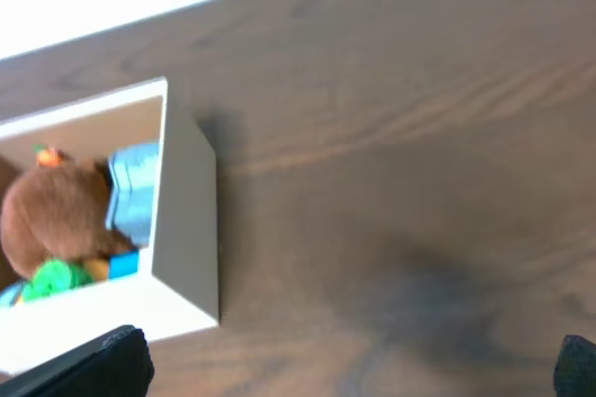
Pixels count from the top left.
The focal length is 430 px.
(1) Give the lateral move that would center the gripper on the box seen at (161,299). (in centimeters) Return JSON. Count left as positive.
Solution: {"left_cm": 12.3}
(2) How far does the brown furry toy sit from the gripper fingertips, in centimeters? Return JSON.
Solution: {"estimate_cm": 32.8}
(3) how far forward must the claw go to be level with the box
(in centimeters) Return JSON.
Solution: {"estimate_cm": 15.9}
